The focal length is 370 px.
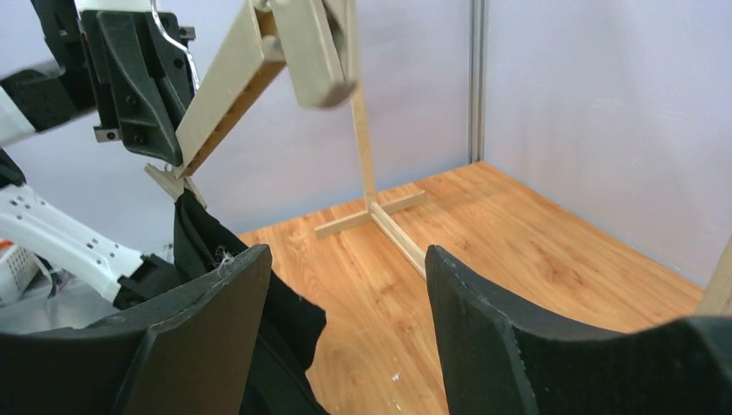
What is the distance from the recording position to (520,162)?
33.79 inches

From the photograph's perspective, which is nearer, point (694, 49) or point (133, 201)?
point (694, 49)

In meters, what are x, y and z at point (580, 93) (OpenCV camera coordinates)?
(0.387, -0.198, 0.653)

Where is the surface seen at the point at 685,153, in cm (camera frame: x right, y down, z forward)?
(45.7, -7.4, 52.0)

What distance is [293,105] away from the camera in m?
0.799

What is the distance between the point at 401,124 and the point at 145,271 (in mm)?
626

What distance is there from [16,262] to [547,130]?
3.673 ft

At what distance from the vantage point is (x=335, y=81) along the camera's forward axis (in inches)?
4.02

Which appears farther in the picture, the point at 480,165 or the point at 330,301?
the point at 480,165

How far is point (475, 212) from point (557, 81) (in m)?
0.296

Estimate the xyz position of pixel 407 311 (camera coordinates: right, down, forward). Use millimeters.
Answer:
(71, 169, 592)

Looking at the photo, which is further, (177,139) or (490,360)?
(177,139)

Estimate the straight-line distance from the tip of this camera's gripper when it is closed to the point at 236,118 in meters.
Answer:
0.090

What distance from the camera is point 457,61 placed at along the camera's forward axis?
87.6cm

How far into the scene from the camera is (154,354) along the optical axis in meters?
0.067

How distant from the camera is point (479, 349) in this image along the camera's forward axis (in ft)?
0.269

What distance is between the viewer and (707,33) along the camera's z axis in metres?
0.460

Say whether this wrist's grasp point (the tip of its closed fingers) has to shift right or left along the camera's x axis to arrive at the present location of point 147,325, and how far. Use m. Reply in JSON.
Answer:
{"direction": "left", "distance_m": 0.035}

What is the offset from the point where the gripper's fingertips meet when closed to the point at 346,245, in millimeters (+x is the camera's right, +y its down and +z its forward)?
(-27, 63, 611)

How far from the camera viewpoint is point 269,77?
14.5 cm

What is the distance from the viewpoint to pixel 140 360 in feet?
0.207

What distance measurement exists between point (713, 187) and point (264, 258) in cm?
62.8

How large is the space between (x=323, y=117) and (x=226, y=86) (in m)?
0.684

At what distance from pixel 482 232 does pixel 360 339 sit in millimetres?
337

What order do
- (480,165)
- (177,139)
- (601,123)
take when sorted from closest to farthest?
(177,139) → (601,123) → (480,165)

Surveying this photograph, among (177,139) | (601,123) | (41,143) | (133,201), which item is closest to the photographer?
(177,139)

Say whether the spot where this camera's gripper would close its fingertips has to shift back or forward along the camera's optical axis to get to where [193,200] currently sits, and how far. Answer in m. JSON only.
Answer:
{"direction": "forward", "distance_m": 0.145}
